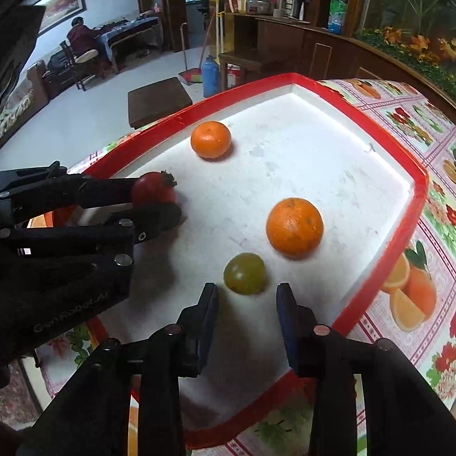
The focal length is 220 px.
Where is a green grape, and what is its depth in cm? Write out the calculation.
Position in the image: (245, 274)
Endpoints: (223, 274), (267, 274)
Span in pixels = 267 - 223 = 44 px
True span ≈ 2.5 cm
Depth = focal length · true span / span in pixels = 220 · 2.5 / 44 = 12.5 cm
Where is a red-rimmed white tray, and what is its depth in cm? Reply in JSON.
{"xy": [419, 196], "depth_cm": 15.1}
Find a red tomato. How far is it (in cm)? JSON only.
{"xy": [153, 189], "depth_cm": 12.6}
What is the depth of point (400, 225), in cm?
14.6
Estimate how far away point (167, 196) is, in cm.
13.3
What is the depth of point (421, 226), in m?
0.165
